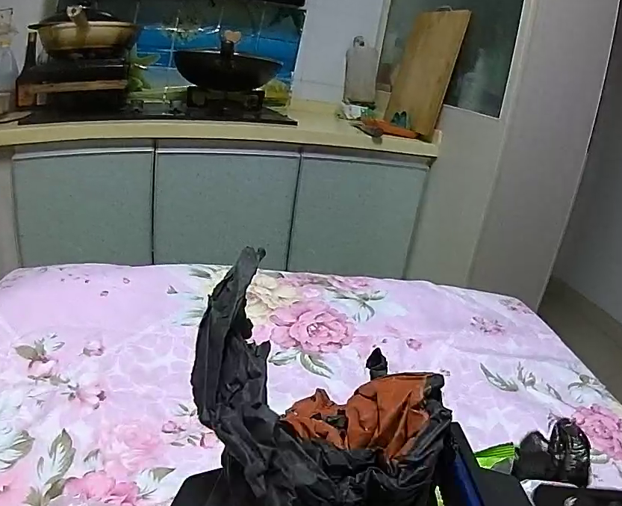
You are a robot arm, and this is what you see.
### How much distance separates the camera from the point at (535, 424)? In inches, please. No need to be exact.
The point at (535, 424) sits about 13 in away.

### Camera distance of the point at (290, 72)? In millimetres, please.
The camera is 1589 mm from the point at (290, 72).

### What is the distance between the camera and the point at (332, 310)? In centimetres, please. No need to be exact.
Depth: 46 cm.

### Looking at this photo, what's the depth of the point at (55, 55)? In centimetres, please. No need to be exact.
It's about 107 cm away.

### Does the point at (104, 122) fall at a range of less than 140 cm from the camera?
Yes

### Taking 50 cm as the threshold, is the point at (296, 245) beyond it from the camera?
Yes

